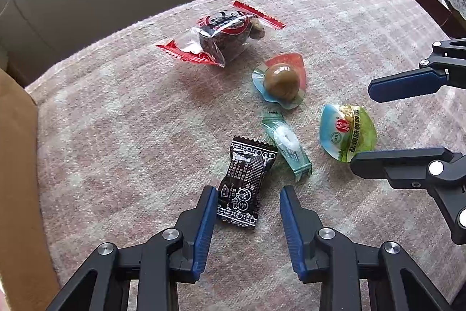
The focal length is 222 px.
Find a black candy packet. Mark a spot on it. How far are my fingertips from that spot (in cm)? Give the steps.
Where the fingertips would meet: pixel (248, 192), depth ~ 13.1 cm
Black candy packet: pixel (244, 184), depth ~ 12.4 cm
Ahead = object depth - fingertip depth = 12.4 - 13.1 = -0.7 cm
Right of the fingertips ~ -0.2 cm
Down from the fingertips ~ -0.7 cm
Distance = sqrt(ahead**2 + right**2 + down**2) = sqrt((-0.7)**2 + (-0.2)**2 + (-0.7)**2) = 1.0 cm
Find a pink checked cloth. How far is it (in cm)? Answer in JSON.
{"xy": [119, 119], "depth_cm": 13.8}
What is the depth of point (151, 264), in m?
0.059
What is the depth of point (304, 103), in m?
0.159
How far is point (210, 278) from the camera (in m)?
0.109
